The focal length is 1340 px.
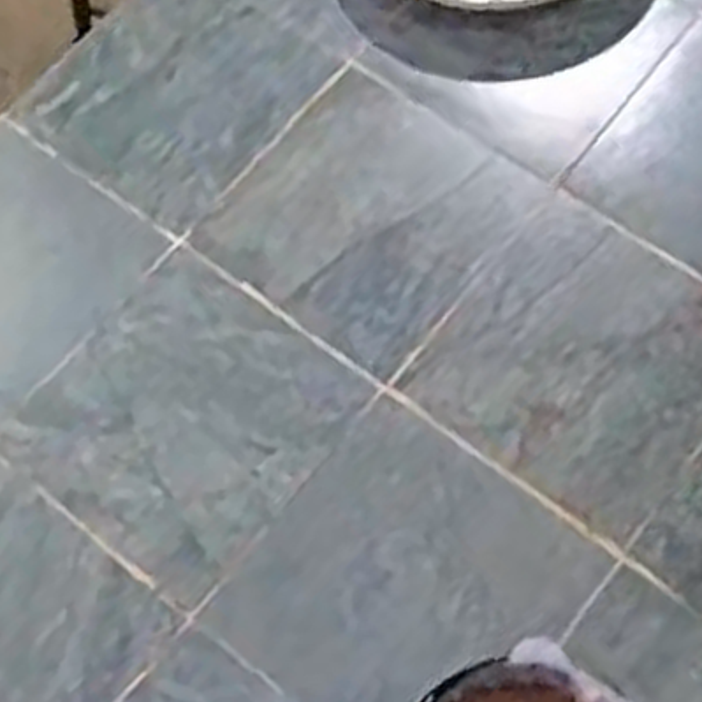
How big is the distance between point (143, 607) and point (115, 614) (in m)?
0.014

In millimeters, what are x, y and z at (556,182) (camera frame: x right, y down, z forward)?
(117, -96, 753)

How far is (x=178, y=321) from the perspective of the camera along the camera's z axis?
2.451 feet

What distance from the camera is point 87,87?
0.831 m

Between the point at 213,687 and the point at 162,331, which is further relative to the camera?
the point at 162,331

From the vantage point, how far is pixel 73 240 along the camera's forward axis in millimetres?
783

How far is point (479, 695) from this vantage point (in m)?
0.471

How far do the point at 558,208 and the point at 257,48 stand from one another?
21.8 centimetres

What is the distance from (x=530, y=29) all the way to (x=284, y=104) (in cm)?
15.5

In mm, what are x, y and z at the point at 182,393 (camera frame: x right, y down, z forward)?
(-89, 22, 725)

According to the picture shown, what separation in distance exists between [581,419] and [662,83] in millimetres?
219

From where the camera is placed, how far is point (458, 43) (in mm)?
794

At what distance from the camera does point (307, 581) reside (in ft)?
2.222

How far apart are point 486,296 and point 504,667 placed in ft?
0.950

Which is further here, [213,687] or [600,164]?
[600,164]

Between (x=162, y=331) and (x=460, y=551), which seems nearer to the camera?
(x=460, y=551)

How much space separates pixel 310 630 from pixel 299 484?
0.076 metres

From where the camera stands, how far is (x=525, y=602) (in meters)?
0.656

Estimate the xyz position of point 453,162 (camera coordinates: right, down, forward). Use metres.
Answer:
(0.059, -0.108, 0.766)

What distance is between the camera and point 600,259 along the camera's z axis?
722mm

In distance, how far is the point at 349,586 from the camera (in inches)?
26.50
